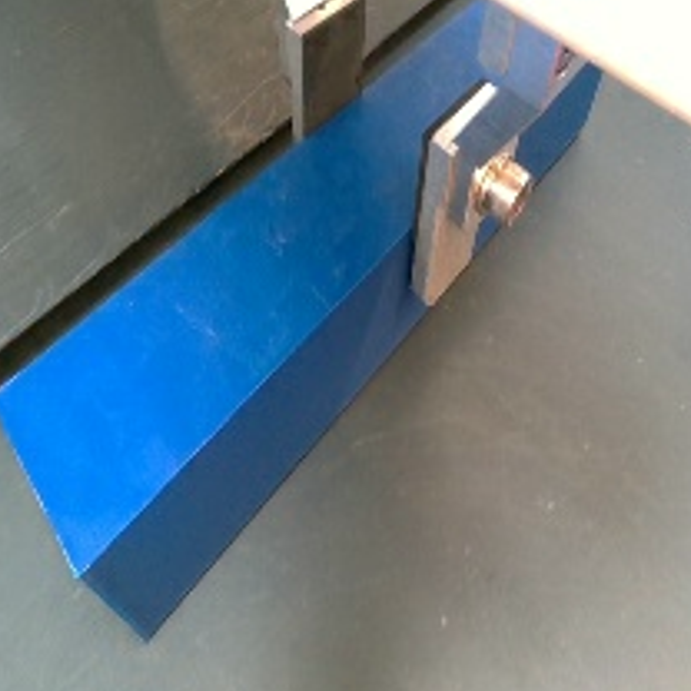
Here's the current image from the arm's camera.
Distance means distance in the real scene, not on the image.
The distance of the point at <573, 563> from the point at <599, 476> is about 21 mm.
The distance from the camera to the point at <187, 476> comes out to 115 mm.
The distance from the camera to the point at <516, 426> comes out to 144 mm.
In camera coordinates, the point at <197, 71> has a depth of 171 mm.
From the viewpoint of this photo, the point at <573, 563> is 128 mm away.
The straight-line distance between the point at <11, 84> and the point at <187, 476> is 100 mm.
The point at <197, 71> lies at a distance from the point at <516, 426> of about 132 mm.
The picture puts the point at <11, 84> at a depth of 142 mm.
